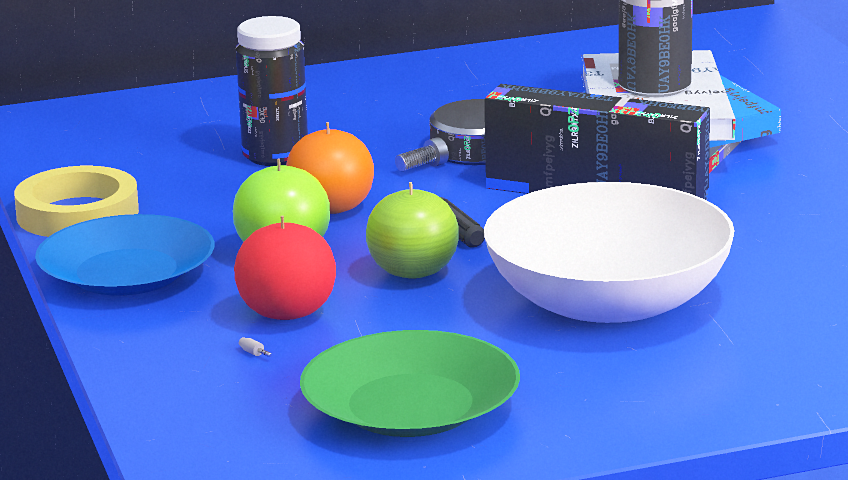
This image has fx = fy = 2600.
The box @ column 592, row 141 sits 224cm from the camera.
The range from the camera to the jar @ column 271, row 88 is 232cm.
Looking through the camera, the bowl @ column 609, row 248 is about 213cm away.
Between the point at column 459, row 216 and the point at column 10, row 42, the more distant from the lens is the point at column 10, row 42.
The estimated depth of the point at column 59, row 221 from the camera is 221cm.
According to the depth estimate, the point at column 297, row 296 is 202cm from the camera.
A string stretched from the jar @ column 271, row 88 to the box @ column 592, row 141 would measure 30cm.
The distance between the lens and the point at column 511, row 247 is 210cm.
